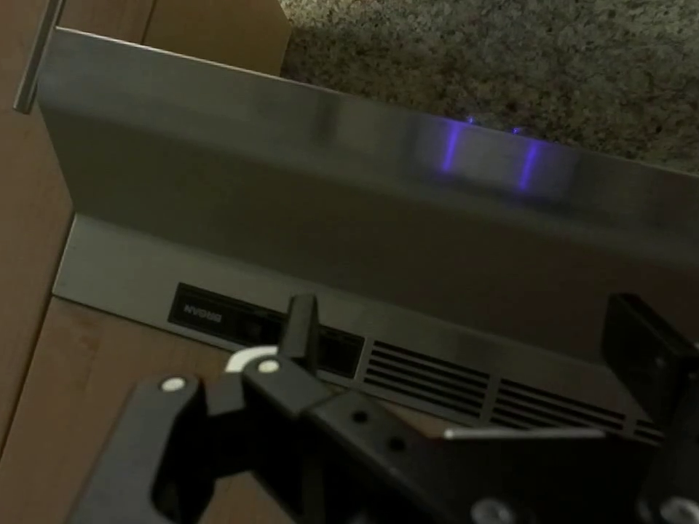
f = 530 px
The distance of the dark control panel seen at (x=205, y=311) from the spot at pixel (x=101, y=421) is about 11.4 cm.
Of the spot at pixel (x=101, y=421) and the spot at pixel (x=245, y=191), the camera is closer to the spot at pixel (x=245, y=191).
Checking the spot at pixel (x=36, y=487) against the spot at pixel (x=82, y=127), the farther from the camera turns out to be the spot at pixel (x=36, y=487).
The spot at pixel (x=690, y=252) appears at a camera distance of 22.5 cm.
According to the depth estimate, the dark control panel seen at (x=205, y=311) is 39.4 cm from the camera.
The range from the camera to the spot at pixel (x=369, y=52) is 70.6 cm.
